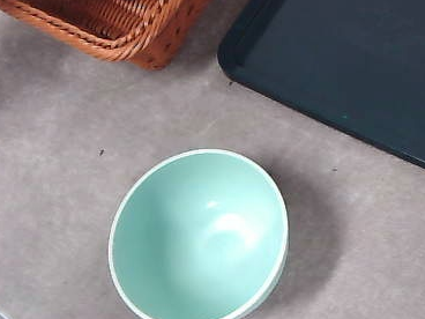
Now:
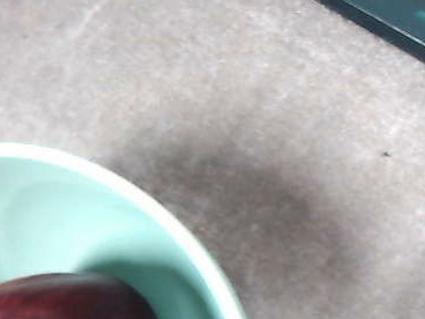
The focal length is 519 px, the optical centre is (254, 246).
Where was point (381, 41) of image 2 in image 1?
[331, 128]
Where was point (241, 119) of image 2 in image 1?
[275, 161]
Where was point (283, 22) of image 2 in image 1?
[292, 123]
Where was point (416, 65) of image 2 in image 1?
[345, 136]
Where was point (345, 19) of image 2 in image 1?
[317, 121]
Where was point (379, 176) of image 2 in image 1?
[332, 178]
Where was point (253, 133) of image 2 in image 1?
[280, 166]
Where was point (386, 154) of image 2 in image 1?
[334, 169]
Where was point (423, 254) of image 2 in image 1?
[351, 206]
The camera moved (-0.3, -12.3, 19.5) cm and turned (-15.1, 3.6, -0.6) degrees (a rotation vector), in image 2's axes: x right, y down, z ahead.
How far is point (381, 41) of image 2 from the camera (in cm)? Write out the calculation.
Match in image 1: (331, 128)
Lens distortion: small
Corrected for the turn = (331, 128) rotated by (15.1, -3.6, 0.6) degrees = (306, -27)
Shift in x = 306 - 381 = -75 px
Pixels from centre = 306 - 254 = 52 px
Depth = (focal length * move right - pixels from centre * move ahead) / shift = (519 * (-0.3) - 52 * 19.5) / (-75) = (-155.7 - 1014) / (-75) = -1169.7 / (-75) = 15.6 cm
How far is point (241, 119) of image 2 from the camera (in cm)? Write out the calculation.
Match in image 1: (275, 161)
Lens distortion: small
Corrected for the turn = (275, 161) rotated by (15.1, -3.6, 0.6) degrees = (244, 11)
Shift in y = 11 - 119 = -108 px
Pixels from centre = 11 - 246 = -235 px
Depth = (focal length * move down - pixels from centre * move ahead) / shift = (519 * (-12.3) - (-235) * 19.5) / (-108) = (-6383.7 - (-4582.5)) / (-108) = -1801.2 / (-108) = 16.7 cm
